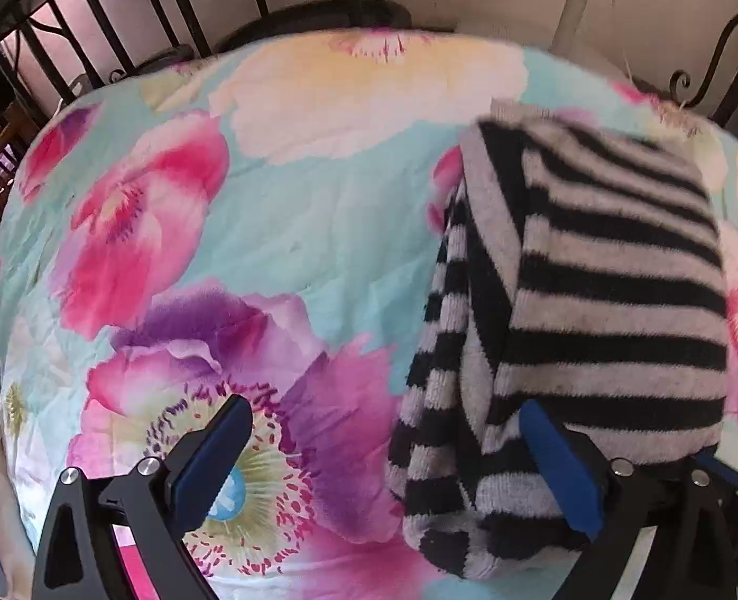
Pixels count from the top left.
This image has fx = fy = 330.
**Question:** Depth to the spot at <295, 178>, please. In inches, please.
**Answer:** 7.2

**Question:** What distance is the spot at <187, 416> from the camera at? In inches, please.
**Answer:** 5.5

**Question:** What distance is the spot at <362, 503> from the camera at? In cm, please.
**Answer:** 12.5

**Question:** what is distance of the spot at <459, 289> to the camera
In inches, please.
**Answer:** 5.2

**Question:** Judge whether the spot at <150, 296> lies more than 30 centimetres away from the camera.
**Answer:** No.

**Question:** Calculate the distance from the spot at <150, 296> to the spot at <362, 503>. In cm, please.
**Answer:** 16.3

